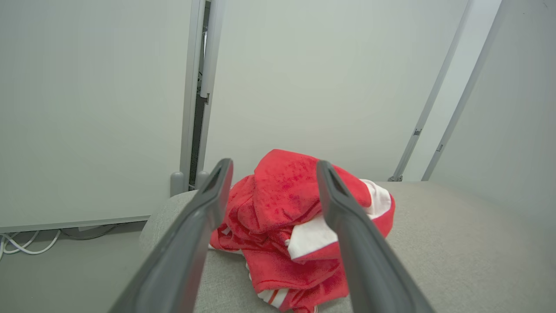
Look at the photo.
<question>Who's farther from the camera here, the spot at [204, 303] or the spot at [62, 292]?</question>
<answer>The spot at [62, 292].</answer>
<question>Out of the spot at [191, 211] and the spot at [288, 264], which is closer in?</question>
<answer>The spot at [191, 211].</answer>
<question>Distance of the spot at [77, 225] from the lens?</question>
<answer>0.618 m.</answer>
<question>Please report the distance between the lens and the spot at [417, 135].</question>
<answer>1.193 m.</answer>
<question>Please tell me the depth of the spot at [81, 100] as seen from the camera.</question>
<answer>0.506 m.</answer>
